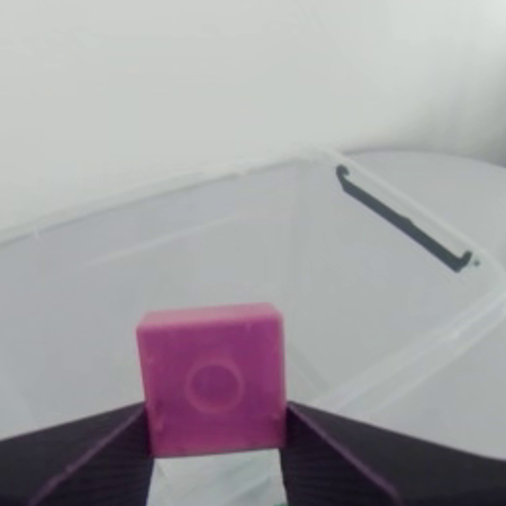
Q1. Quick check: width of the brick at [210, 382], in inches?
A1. 1.2 inches

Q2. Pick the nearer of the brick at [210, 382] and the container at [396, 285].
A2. the brick

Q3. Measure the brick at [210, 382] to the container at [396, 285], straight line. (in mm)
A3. 239 millimeters

